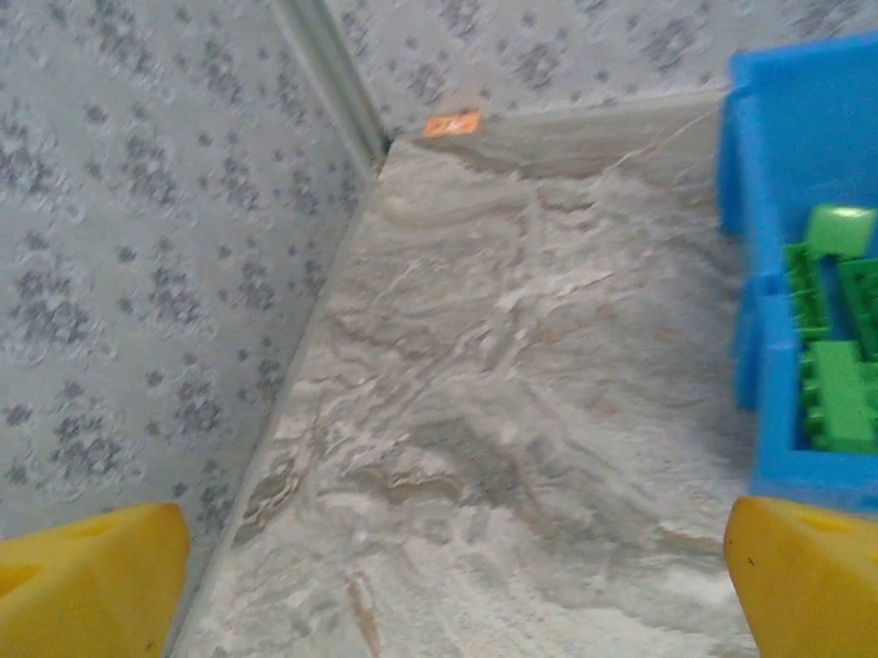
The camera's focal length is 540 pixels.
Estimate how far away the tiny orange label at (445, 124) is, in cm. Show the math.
True size: about 6.2 cm
Edge pixels: (425, 127), (481, 121)
Size in the image = sqrt((481 - 425)^2 + (127 - 121)^2) = 56 px
Depth = focal length * true size / size in the image = 540 * 6.2 / 56 = 59.8 cm
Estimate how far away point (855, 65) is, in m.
0.295
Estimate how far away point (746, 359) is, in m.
0.276
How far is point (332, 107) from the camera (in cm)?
56.1
